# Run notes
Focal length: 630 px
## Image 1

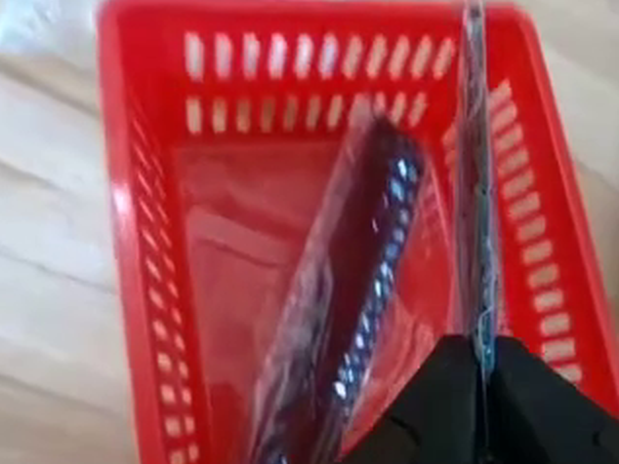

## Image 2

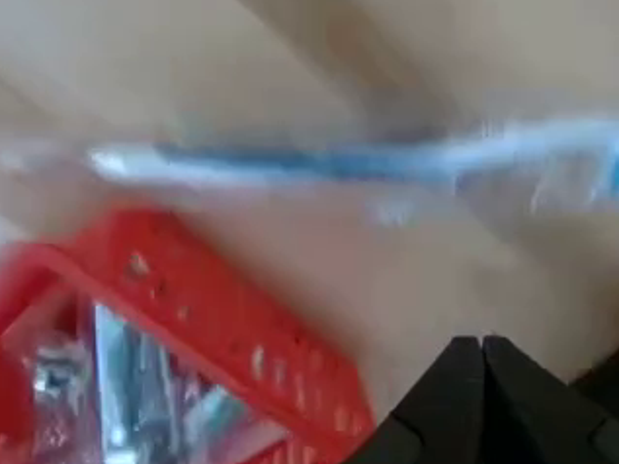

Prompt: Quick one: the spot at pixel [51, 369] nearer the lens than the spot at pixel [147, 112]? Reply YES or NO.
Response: NO

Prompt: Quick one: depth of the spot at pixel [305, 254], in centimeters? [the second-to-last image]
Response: 19.3

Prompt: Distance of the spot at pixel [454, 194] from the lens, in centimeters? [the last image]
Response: 16.7

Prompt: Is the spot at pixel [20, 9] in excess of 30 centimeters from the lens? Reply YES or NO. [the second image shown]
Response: NO

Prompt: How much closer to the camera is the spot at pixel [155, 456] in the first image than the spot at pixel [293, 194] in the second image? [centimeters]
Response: 4.9

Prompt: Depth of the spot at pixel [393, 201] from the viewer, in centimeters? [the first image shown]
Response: 18.6

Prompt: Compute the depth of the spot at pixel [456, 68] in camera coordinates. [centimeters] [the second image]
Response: 15.3

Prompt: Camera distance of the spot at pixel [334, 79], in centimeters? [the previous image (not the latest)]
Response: 18.3

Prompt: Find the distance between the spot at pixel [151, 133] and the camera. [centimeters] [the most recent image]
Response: 16.9

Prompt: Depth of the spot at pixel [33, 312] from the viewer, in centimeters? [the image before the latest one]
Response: 18.3

